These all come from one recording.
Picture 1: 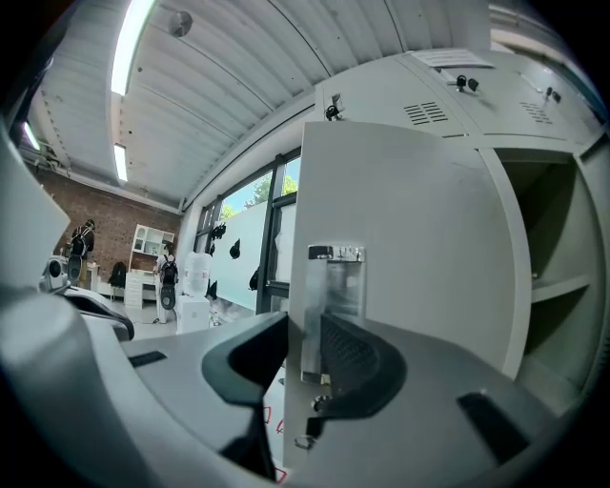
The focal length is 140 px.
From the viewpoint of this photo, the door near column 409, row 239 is 10.4 cm away.
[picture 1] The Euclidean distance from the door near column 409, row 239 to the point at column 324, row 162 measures 10.1 cm.
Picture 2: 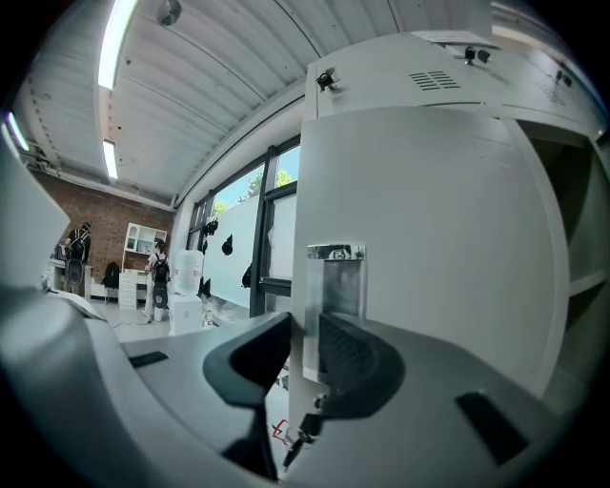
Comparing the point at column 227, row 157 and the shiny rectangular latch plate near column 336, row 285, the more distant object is the point at column 227, row 157.
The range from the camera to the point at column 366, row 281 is 10.3 cm.
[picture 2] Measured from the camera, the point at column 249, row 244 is 144.9 cm away.
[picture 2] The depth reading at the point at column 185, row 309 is 103.5 cm.
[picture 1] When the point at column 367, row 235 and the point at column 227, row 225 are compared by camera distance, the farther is the point at column 227, row 225.
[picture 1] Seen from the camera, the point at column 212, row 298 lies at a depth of 207.0 cm.
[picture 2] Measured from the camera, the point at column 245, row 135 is 139.4 cm away.
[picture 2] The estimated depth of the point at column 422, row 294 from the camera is 9.2 cm.
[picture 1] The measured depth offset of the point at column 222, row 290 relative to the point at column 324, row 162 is 176.1 cm.
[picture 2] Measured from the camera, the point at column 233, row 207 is 180.4 cm away.
